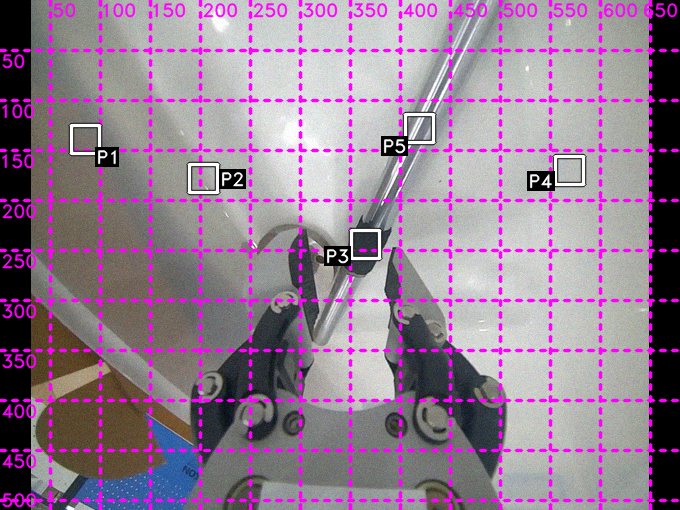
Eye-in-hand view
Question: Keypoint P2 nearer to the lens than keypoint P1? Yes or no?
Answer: no

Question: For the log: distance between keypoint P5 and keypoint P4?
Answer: around 7.0 cm

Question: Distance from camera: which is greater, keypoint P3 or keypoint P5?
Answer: keypoint P3

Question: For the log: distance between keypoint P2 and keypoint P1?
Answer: around 5.8 cm

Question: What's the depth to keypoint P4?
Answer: around 10.4 cm

